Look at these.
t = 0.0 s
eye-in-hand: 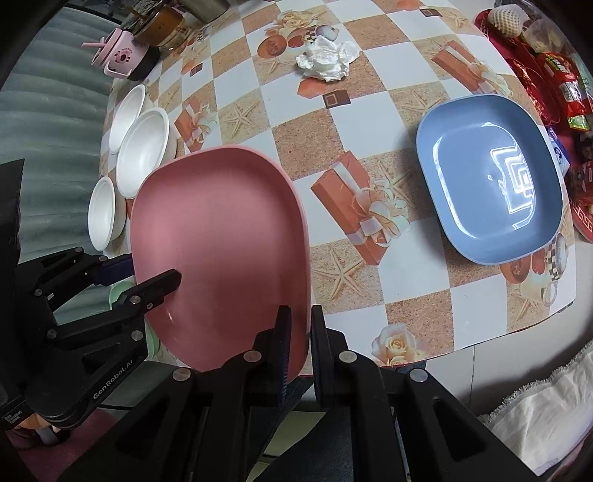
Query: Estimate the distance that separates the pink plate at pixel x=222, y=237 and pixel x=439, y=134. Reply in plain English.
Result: The distance from the pink plate at pixel x=222, y=237 to pixel x=439, y=134 is 0.236 m.
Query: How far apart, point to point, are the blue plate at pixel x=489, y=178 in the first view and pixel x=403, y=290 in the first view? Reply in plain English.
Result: The Euclidean distance from the blue plate at pixel x=489, y=178 in the first view to pixel x=403, y=290 in the first view measures 0.159 m.
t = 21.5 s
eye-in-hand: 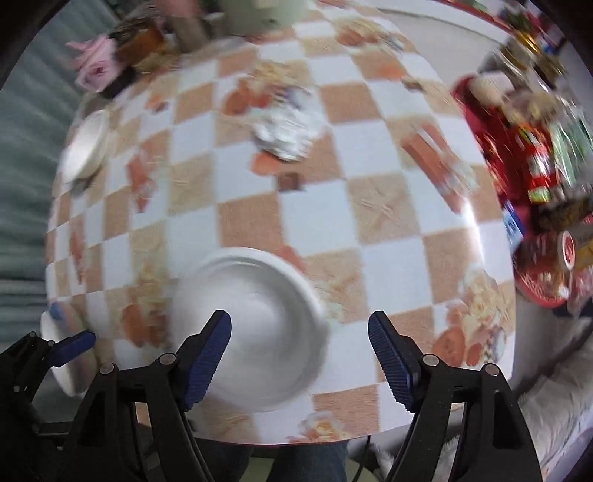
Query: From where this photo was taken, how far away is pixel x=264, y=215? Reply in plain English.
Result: Pixel x=264, y=215 sits 0.214 m from the camera.
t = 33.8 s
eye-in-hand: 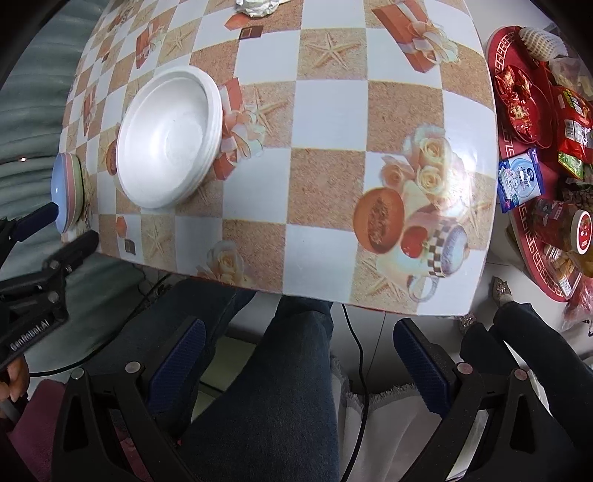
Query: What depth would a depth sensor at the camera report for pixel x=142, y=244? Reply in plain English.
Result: Looking through the camera, pixel x=142, y=244 is about 0.242 m away.
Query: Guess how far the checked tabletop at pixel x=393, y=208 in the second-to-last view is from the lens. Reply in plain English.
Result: The z-distance from the camera to the checked tabletop at pixel x=393, y=208 in the second-to-last view is 0.209 m.
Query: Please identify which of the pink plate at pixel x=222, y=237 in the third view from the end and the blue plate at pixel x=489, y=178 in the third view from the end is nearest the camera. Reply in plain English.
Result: When the pink plate at pixel x=222, y=237 in the third view from the end and the blue plate at pixel x=489, y=178 in the third view from the end are compared by distance to the camera, the closer is the pink plate.
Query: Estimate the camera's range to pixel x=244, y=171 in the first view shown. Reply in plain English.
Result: The distance between the lens and pixel x=244, y=171 in the first view shown is 0.131 m.
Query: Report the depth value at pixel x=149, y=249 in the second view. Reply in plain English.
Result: The distance between the lens and pixel x=149, y=249 in the second view is 0.216 m.
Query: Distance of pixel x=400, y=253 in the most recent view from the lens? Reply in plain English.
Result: From where the picture was taken, pixel x=400, y=253 in the most recent view is about 0.179 m away.
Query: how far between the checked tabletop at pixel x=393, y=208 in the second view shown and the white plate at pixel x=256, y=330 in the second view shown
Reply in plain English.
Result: The Euclidean distance from the checked tabletop at pixel x=393, y=208 in the second view shown to the white plate at pixel x=256, y=330 in the second view shown measures 0.175 m.
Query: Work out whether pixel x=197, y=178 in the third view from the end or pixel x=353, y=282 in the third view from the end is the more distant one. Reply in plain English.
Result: When pixel x=197, y=178 in the third view from the end and pixel x=353, y=282 in the third view from the end are compared by camera distance, the farther is pixel x=353, y=282 in the third view from the end.
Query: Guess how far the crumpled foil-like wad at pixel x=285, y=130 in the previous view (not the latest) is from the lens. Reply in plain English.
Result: The crumpled foil-like wad at pixel x=285, y=130 in the previous view (not the latest) sits 0.230 m from the camera.
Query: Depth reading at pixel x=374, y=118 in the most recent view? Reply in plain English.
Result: Seen from the camera, pixel x=374, y=118 in the most recent view lies at a depth of 0.160 m.
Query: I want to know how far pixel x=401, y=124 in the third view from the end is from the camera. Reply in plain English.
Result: Pixel x=401, y=124 in the third view from the end is at a depth of 0.220 m.
